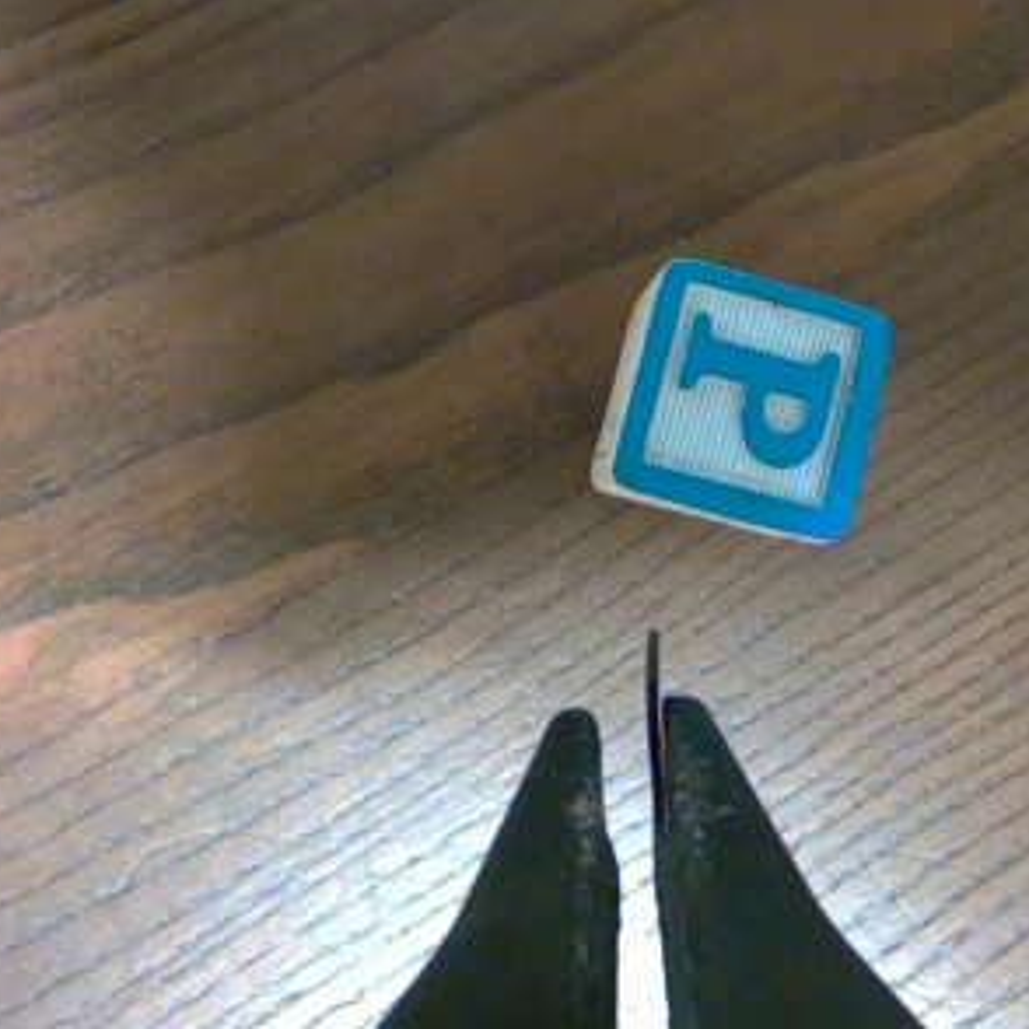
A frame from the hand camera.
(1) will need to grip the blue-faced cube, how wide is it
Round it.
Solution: 3cm
